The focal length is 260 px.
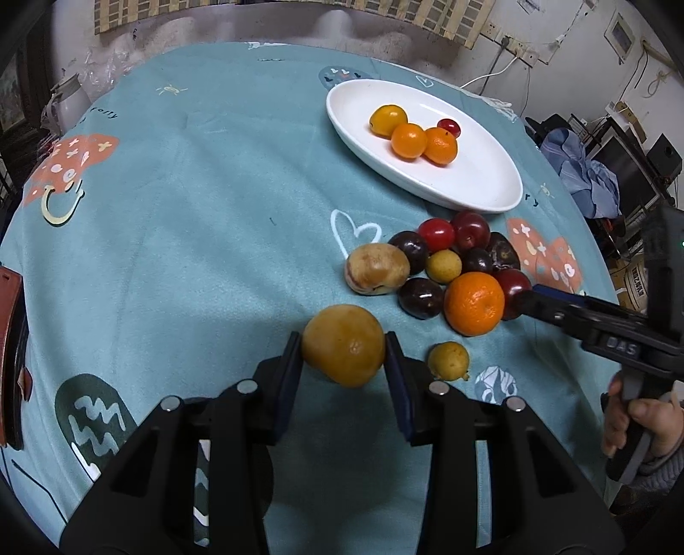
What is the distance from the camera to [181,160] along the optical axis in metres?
0.188

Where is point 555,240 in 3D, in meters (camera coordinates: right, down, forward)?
(0.291, -0.042, 0.268)

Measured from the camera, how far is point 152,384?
0.367ft

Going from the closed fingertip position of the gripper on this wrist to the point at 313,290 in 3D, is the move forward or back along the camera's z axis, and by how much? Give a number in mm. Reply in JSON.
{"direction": "forward", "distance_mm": 37}

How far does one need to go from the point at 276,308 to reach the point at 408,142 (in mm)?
197

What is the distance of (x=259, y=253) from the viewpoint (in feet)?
0.557

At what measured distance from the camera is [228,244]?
0.167 meters

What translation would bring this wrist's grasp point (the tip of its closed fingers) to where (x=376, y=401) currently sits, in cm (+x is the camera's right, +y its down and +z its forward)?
(2.1, 4.3, 1.1)

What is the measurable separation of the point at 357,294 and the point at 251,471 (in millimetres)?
136

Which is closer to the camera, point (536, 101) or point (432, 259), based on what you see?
point (432, 259)

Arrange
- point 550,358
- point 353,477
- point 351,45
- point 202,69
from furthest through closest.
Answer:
point 351,45, point 202,69, point 550,358, point 353,477

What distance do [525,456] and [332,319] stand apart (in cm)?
8.9

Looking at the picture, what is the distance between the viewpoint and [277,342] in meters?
0.146

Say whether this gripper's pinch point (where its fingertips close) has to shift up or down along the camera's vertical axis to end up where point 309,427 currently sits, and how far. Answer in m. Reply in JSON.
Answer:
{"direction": "down", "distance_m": 0.052}

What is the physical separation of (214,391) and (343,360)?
0.081 metres

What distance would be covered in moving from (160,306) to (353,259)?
0.126 meters

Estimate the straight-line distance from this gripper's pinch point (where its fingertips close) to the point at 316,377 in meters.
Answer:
0.032

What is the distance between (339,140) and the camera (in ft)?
0.811

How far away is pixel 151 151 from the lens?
185mm

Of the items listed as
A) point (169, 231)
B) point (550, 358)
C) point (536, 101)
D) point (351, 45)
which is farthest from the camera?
point (536, 101)

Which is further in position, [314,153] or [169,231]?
[314,153]

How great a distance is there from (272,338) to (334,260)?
0.069 metres

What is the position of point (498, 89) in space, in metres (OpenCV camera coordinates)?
(0.705, -0.819, 0.810)

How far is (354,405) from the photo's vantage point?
13.8cm

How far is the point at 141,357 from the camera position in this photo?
4.60 inches

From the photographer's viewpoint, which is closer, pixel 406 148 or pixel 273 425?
pixel 273 425

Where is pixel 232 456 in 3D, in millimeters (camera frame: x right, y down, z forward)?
(-27, 45, 48)
